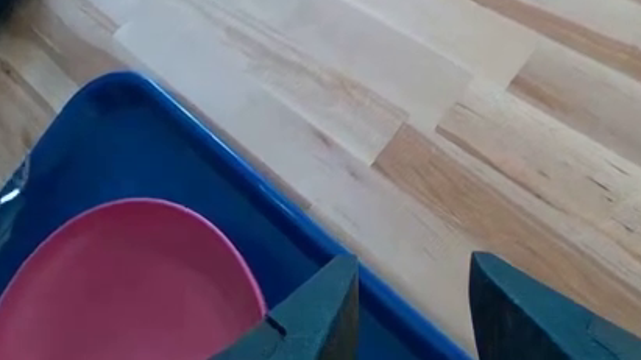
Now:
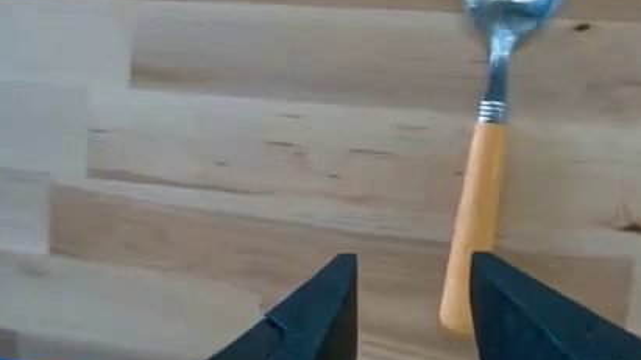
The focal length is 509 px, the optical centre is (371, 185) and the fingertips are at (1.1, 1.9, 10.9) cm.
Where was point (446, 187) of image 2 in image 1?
out of view
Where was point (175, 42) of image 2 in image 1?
[558, 77]
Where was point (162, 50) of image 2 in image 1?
[544, 77]
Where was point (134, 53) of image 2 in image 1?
[522, 70]
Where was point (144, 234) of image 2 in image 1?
[448, 188]
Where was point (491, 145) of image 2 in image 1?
out of view
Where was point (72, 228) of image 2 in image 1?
[399, 157]
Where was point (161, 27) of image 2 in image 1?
[551, 62]
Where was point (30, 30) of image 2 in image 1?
[456, 21]
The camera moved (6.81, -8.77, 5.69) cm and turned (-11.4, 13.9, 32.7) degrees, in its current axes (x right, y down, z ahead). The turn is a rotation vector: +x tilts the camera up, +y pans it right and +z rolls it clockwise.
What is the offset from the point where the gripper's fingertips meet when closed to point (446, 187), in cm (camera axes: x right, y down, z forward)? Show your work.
In image 1: out of view, so can't triangulate
Depth ≈ 23.2 cm
Right of the camera = (x − centre x) × depth / focal length = (446 − 371) × 23.2 / 509 = 3.4 cm
Down from the camera = (y − centre y) × depth / focal length = (187 − 185) × 23.2 / 509 = 0.1 cm
Offset = (right, down, depth) − fingertips = (3.4, 0.1, 23.2) − (1.1, 1.9, 10.9) = (2.3, -1.8, 12.3) cm
Would closing now pinch that exact spot? no
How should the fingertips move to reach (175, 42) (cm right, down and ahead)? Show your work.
In image 1: (558, 77)
Lens distortion: small
Without the rotation = (558, 77) rotated by (11.4, -13.9, -32.7) degrees = (324, -78)
Parallax in x = 324 − 175 = 149 px
Pixels from centre = 324 − 371 = -47 px
Depth = (focal length × move right − pixels from centre × move ahead) / parallax = (509 × 6.81 − (-47) × 5.69) / 149 = (3466.29 − (-267.43)) / 149 = 3733.72 / 149 = 25.1 cm
Right of the camera = (x − centre x) × depth / focal length = (175 − 371) × 25.1 / 509 = -9.7 cm
Down from the camera = (y − centre y) × depth / focal length = (42 − 185) × 25.1 / 509 = -7.1 cm
Offset = (right, down, depth) − fingertips = (-9.7, -7.1, 25.1) − (1.1, 1.9, 10.9) = (-10.8, -9.0, 14.2) cm
Would closing now pinch that exact spot? no
